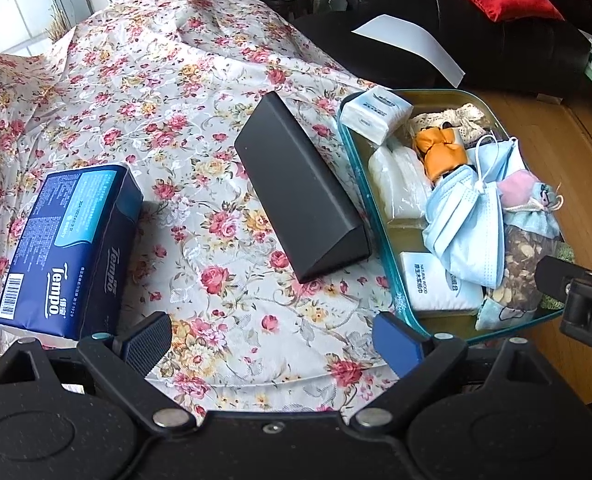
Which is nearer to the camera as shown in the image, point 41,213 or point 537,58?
point 41,213

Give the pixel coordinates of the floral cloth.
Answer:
(179, 74)

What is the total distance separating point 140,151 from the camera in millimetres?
344

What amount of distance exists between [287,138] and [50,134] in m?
0.34

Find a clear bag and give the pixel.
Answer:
(398, 180)

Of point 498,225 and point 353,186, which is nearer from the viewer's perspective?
point 498,225

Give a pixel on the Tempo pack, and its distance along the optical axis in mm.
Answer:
(73, 249), 216 mm

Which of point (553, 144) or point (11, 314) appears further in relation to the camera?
point (553, 144)

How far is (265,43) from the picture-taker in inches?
18.08

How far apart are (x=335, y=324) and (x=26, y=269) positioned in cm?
24.5

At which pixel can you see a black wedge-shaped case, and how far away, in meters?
[299,194], 0.258 meters

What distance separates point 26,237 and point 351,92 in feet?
1.26

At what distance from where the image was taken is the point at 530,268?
22.4 centimetres

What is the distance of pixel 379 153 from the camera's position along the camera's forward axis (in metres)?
0.32

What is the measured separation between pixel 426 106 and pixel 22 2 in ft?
9.40

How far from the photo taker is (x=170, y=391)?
221 millimetres

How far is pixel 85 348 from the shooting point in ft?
0.26

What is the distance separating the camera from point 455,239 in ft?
0.79

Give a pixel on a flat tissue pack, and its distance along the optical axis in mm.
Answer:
(439, 282), 252 mm

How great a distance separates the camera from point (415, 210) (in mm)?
289

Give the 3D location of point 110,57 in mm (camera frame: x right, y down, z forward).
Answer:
(-313, -315, 467)

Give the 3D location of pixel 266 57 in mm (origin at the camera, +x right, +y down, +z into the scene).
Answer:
(-38, -253, 430)

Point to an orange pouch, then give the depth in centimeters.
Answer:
[439,148], 31.1 centimeters
